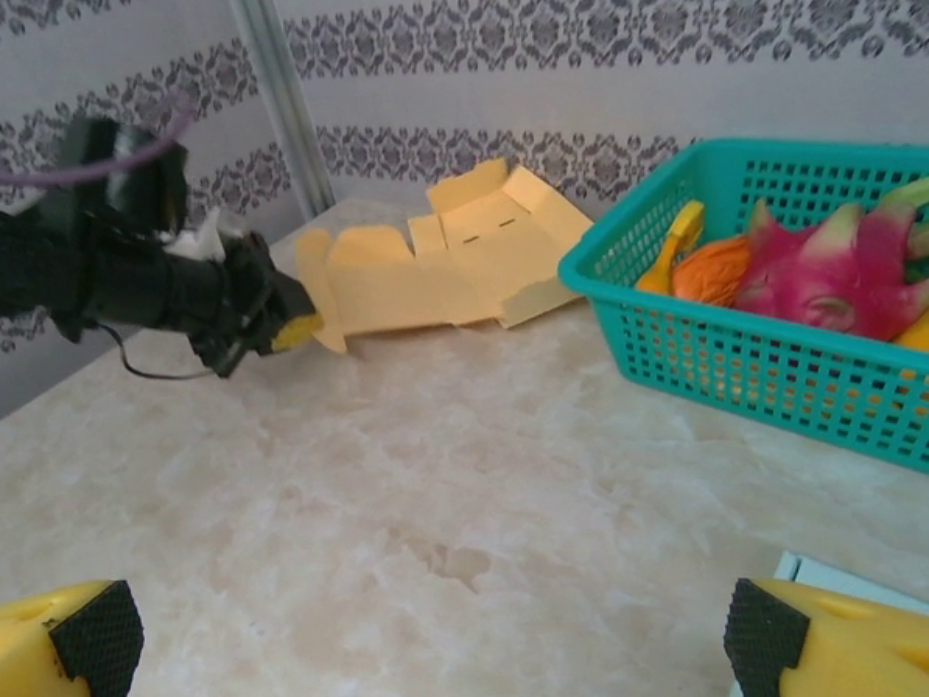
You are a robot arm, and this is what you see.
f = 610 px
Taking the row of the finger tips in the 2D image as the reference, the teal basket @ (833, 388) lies above it.
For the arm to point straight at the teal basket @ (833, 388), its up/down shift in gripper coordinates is 8.4 cm down.
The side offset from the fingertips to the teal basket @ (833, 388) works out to 23.2 cm right.
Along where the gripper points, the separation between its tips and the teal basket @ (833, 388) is 24.2 cm.
